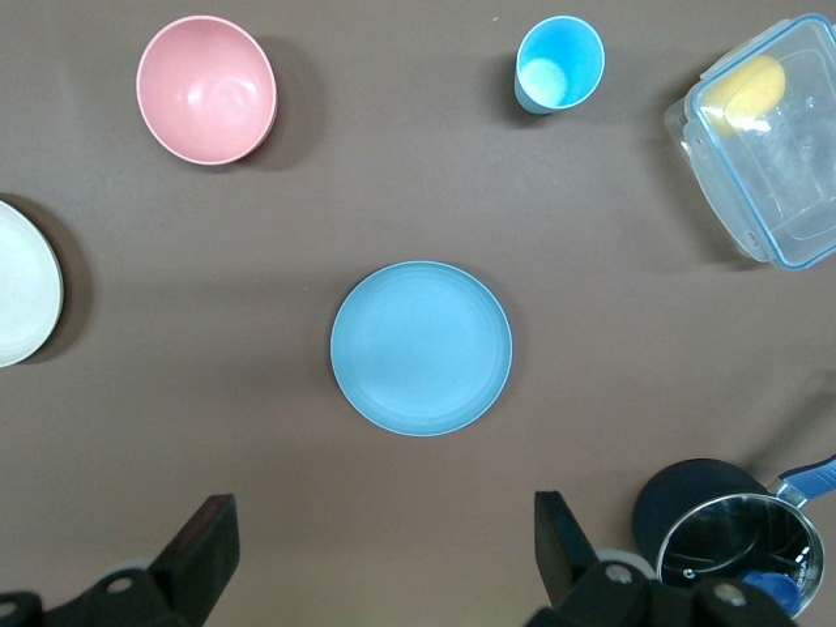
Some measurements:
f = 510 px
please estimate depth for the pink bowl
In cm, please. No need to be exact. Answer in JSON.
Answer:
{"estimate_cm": 51}
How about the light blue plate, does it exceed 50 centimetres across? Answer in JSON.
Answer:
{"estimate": false}
